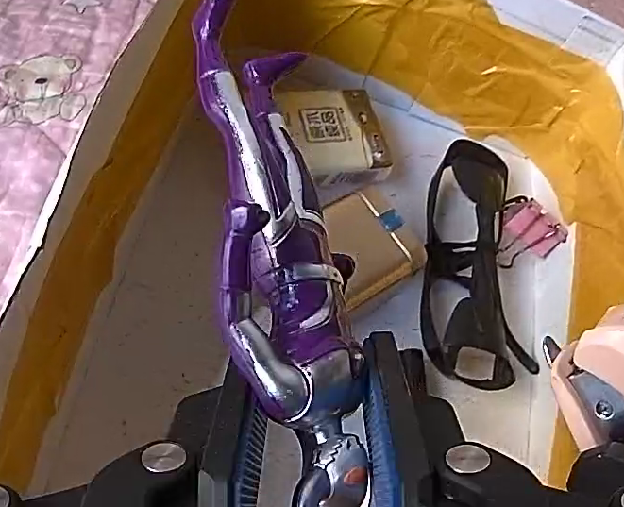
The distance from the camera to point (528, 128) minus the distance to point (163, 464) comes out to 26 cm.
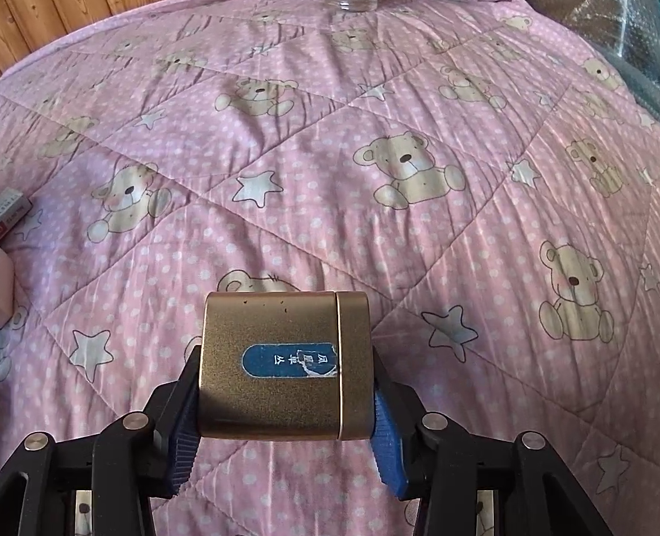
The distance from the camera to point (201, 43) minus the distance to point (152, 490) comes out to 24 cm.
